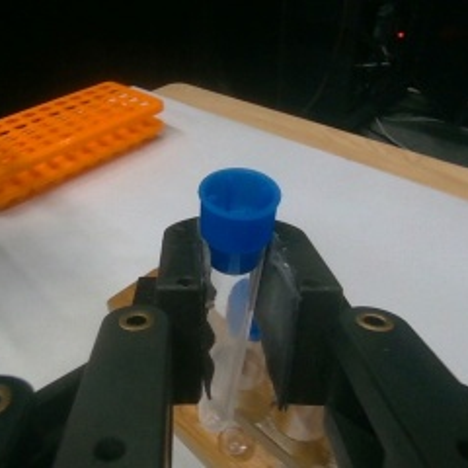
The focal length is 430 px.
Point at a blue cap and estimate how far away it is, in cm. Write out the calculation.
Position in the image: (238, 194)
Edges: (239, 168), (239, 273)
Span in pixels = 273 - 168 = 105 px
Real span ≈ 2.1 cm
Distance from the camera = focal length × real span / span in pixels = 430 × 2.1 / 105 = 8.6 cm
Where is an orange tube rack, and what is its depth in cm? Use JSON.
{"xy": [69, 133], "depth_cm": 47.0}
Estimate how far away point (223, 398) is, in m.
0.108
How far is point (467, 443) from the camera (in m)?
0.047
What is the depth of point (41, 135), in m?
0.473
